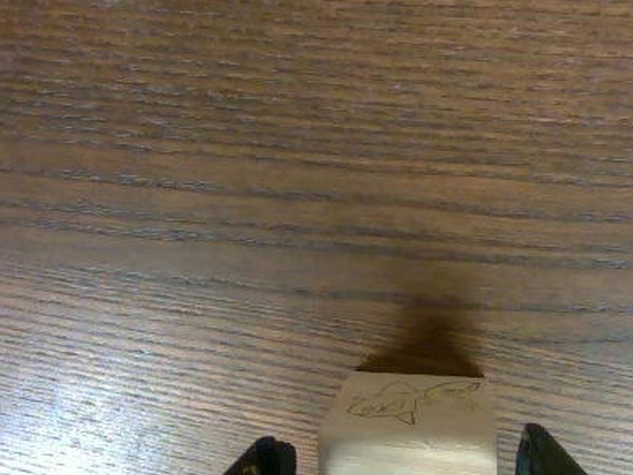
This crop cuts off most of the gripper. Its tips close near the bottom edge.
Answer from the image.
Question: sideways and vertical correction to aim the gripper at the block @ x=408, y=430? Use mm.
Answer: 5 millimeters right and 12 millimeters up in the tool frame.

